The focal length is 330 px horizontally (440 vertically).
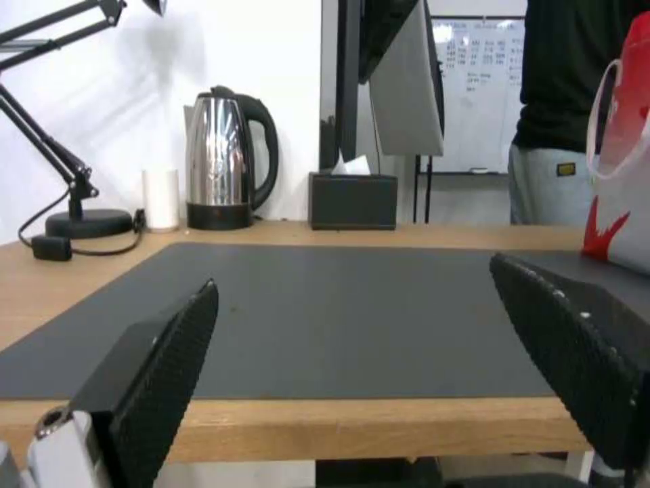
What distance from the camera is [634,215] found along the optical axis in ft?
1.59

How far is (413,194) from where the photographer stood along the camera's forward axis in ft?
8.89

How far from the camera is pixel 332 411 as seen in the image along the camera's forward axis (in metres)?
0.20

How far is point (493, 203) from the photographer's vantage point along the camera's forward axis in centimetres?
279.6

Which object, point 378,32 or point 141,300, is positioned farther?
point 378,32

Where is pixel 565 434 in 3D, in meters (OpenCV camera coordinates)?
(0.151, 0.088, 0.205)

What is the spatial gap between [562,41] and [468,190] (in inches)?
71.68

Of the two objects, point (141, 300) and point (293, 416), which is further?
point (141, 300)

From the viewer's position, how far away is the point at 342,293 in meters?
0.39

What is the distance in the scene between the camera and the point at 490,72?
2.56 m

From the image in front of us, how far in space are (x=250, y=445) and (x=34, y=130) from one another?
67.7 cm

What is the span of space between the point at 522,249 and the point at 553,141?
650 mm

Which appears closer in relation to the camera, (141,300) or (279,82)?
(141,300)

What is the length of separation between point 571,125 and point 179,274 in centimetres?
119.9

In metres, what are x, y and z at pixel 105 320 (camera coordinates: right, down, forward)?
(-0.201, 0.050, 0.300)

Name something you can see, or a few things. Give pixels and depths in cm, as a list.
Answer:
- steel kettle [227, 158]: 68.8 cm
- small white cup [162, 199]: 66.0 cm
- black tissue box [352, 201]: 74.5 cm

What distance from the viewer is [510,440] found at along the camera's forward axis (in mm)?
203

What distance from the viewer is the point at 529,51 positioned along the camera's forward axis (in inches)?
44.14
